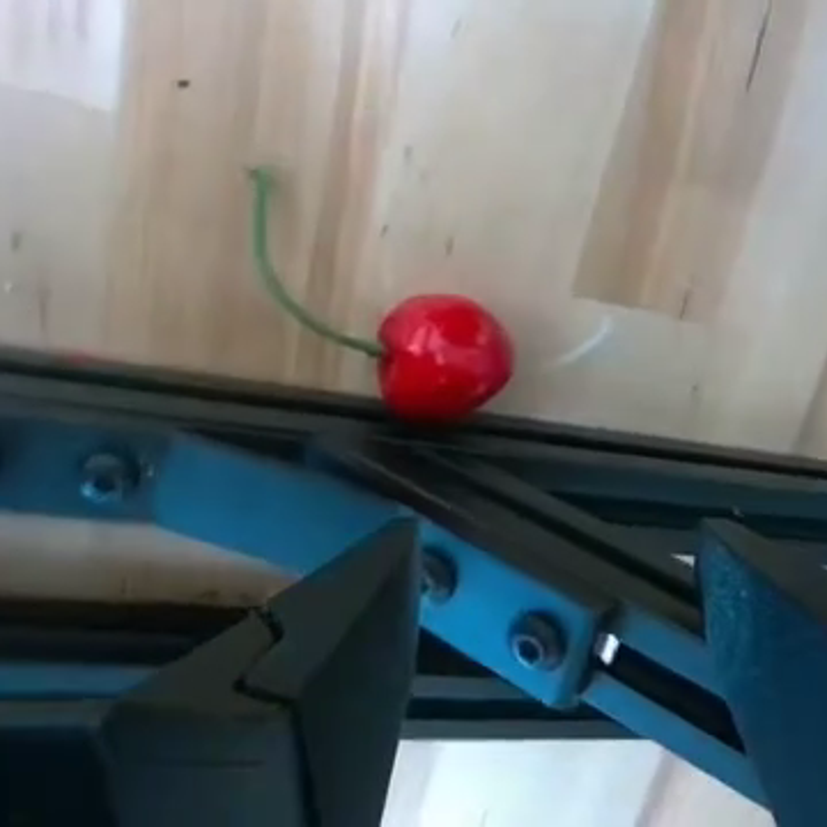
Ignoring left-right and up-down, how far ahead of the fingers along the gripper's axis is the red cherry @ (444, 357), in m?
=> 0.056
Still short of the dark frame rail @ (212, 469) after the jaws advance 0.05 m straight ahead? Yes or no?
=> No
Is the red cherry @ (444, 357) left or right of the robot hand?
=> left
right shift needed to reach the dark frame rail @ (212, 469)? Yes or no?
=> No
